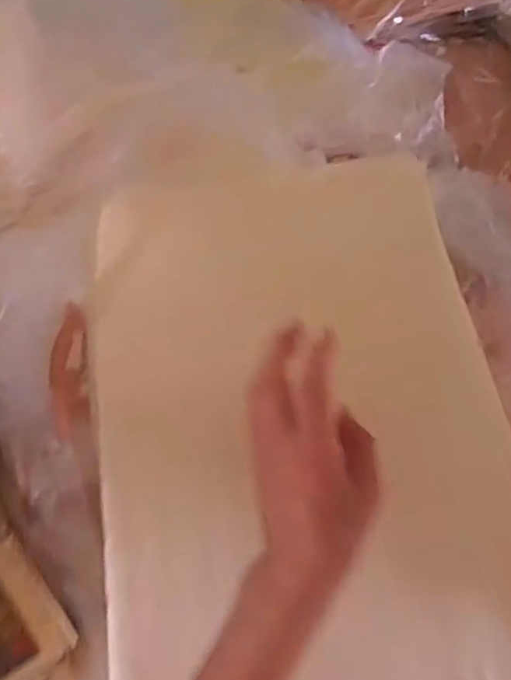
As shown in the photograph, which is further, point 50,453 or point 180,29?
point 180,29

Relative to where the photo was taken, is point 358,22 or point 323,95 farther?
point 358,22

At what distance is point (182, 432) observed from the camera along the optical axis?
0.502 meters

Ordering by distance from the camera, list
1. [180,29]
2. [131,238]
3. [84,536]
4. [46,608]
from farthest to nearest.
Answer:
[180,29] > [131,238] > [84,536] > [46,608]

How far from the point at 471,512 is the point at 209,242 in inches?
12.44

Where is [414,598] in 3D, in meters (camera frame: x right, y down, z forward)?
(0.118, 0.190, 0.485)

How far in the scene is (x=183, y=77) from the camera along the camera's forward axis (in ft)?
1.925

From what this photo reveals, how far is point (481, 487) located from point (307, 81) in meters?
0.411

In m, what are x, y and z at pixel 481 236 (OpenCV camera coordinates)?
(0.208, -0.099, 0.557)

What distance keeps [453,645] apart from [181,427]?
0.839ft

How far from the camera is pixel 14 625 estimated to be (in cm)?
40.2

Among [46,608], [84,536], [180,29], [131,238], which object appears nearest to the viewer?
[46,608]

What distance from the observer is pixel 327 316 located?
0.549 m

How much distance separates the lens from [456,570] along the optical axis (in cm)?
49.0

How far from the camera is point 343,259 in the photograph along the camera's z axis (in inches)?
22.04

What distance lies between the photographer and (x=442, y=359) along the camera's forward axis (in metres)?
0.529

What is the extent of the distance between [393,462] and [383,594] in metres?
0.099

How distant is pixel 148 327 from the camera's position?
0.523 m

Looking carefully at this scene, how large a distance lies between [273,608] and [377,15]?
622 mm

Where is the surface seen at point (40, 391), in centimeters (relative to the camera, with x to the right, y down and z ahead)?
(-18.2, 4.0, 50.2)

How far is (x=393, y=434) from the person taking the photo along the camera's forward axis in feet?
1.718

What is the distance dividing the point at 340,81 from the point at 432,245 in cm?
19.5

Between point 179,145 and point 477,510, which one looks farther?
point 179,145
